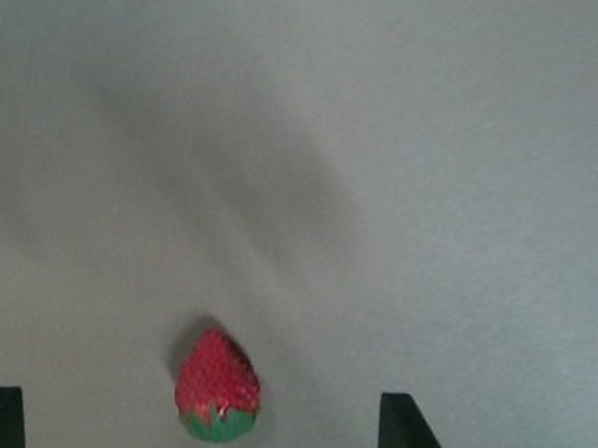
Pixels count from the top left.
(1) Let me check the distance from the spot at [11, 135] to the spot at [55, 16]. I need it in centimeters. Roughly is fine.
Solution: 5 centimeters
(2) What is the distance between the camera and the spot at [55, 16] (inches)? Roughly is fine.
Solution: 8 inches
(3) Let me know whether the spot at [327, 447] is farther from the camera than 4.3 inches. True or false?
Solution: True
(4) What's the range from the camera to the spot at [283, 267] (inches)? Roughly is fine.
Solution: 9 inches
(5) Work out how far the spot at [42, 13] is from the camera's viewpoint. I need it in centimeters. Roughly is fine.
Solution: 21 centimeters
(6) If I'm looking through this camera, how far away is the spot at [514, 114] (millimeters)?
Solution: 212 millimeters
